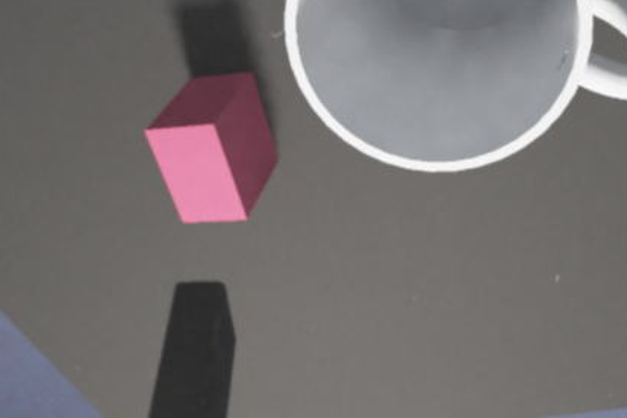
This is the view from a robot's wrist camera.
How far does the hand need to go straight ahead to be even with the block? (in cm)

15.8

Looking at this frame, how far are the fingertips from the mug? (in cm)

19.4

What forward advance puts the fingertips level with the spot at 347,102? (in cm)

10.5

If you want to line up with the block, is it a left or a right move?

left

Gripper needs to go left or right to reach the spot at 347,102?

left

